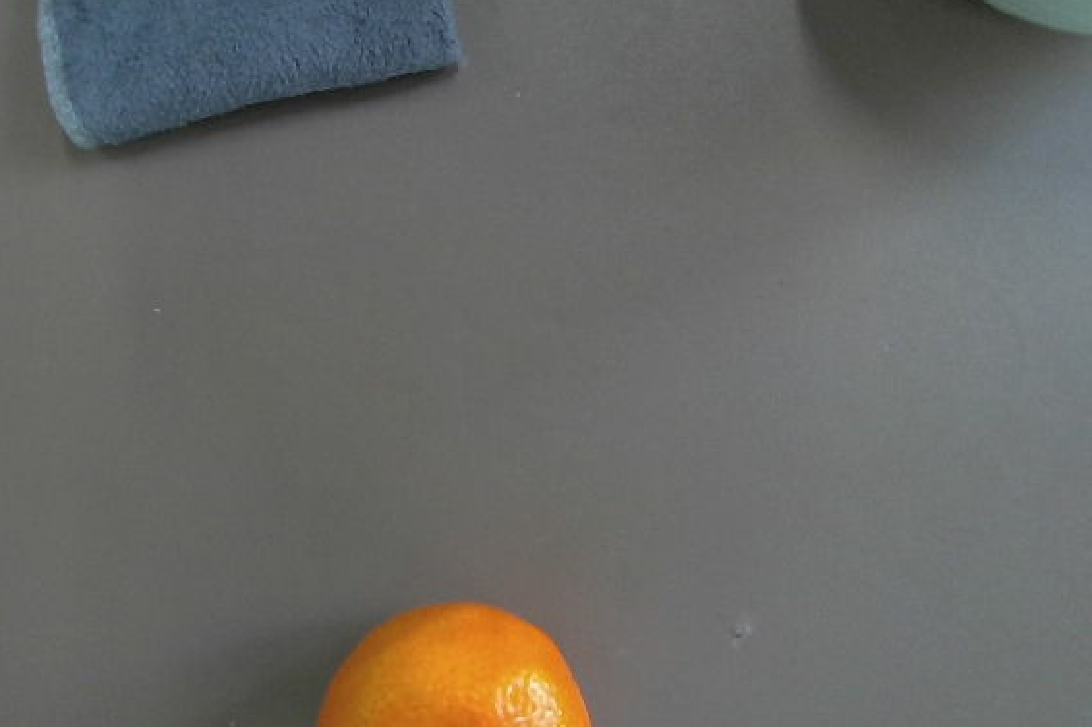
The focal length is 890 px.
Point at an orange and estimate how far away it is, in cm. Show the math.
Location: (455, 718)
Endpoints: (319, 713), (586, 713)
Apparent size = 586 - 319 = 267 px
True size ≈ 6.7 cm
Depth = focal length · true size / apparent size = 890 · 6.7 / 267 = 22.3 cm
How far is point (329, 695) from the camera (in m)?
0.229
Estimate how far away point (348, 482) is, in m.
0.269
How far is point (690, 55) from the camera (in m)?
0.270
